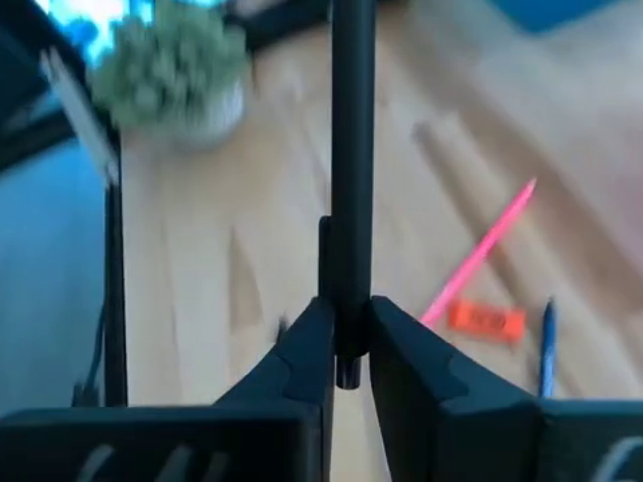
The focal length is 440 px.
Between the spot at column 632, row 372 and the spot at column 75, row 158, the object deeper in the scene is the spot at column 75, row 158.
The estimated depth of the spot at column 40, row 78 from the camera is 59 cm.
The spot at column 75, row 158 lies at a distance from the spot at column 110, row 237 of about 18 cm.
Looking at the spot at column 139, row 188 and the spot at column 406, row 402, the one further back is the spot at column 139, row 188.
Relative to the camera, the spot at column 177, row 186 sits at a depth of 48 cm.
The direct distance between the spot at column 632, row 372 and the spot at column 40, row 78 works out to 73 cm.
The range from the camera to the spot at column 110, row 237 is 47 cm.
